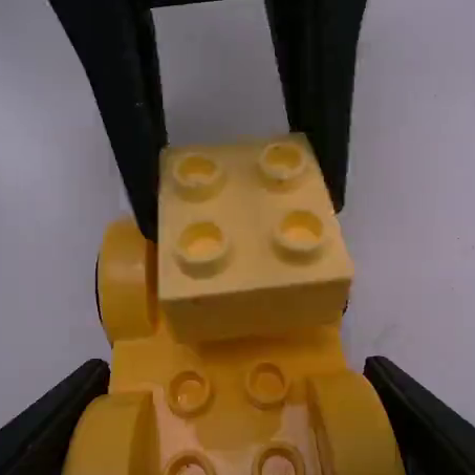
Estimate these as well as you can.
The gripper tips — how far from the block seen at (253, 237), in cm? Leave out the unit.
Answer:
4.1
